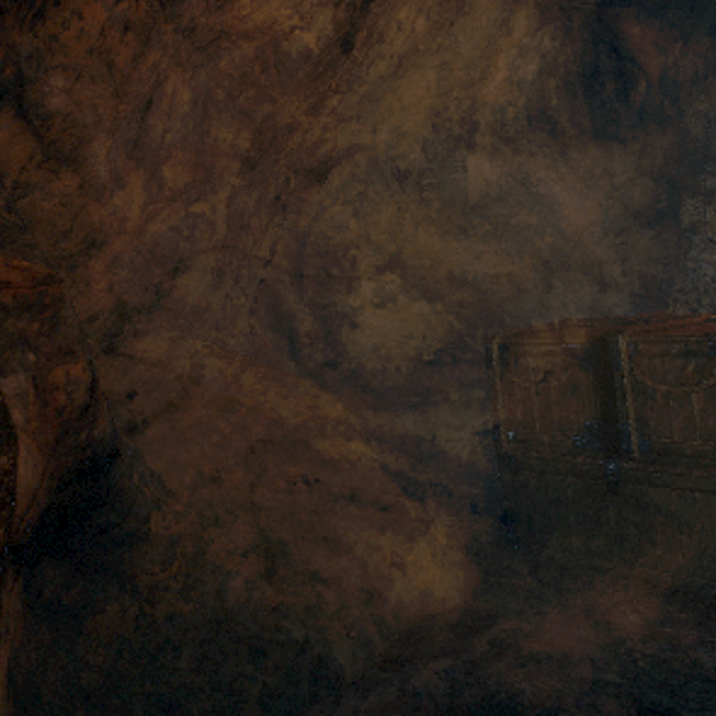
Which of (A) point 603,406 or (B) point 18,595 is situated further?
(A) point 603,406

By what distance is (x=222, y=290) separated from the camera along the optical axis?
7.07 metres

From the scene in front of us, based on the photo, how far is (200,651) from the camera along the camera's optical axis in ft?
14.8

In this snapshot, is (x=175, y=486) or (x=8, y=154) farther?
(x=175, y=486)

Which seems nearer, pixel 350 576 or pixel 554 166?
pixel 350 576

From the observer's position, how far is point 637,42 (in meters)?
8.77

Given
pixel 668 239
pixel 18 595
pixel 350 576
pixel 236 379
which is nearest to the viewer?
pixel 18 595

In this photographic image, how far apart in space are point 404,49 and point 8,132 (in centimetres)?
446

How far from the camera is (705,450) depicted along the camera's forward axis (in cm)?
554

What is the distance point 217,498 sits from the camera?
207 inches

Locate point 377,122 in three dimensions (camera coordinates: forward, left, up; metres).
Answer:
(8.23, -0.21, 2.61)

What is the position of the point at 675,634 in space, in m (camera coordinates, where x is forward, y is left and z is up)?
(5.17, -1.93, -1.60)

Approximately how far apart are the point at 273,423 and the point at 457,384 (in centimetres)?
394

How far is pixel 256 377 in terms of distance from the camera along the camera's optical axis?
6038 millimetres

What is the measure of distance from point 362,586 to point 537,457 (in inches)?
72.4

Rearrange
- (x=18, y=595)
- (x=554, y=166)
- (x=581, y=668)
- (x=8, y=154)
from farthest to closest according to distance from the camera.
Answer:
(x=554, y=166) → (x=581, y=668) → (x=8, y=154) → (x=18, y=595)

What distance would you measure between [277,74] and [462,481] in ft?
15.8

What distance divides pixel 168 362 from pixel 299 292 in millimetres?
3159

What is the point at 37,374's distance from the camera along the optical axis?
3.17 m

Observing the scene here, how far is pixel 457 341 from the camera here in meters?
9.45

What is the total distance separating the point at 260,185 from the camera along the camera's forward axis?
23.1 feet

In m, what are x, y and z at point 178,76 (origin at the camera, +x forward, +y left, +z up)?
(5.72, 1.40, 2.19)

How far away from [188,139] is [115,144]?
99 cm
